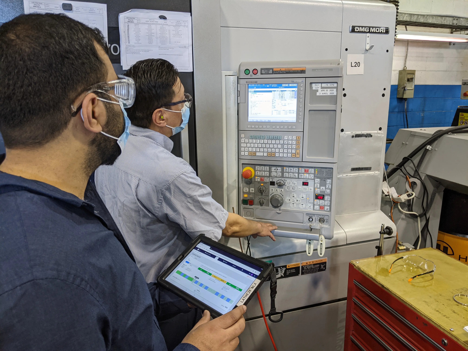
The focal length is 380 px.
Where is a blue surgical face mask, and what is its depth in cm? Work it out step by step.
Position in the image: (127, 125)
Edge pixels: (99, 97), (126, 142)
Size in pixels = √((126 − 99)² + (142 − 97)²) = 52 px
Actual size ≈ 12.7 cm
Distance from the camera = focal length × actual size ÷ size in pixels = 380 × 12.7 ÷ 52 = 92.8 cm
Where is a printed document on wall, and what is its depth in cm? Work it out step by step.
Position in the image: (156, 37)
Edge pixels: (119, 31), (191, 43)
Size in pixels = √((191 − 119)² + (43 − 31)²) = 73 px
Actual size ≈ 25.5 cm
Distance from the camera = focal length × actual size ÷ size in pixels = 380 × 25.5 ÷ 73 = 132.7 cm
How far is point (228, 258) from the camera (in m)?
1.12
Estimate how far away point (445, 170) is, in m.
1.67
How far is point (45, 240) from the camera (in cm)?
69.6
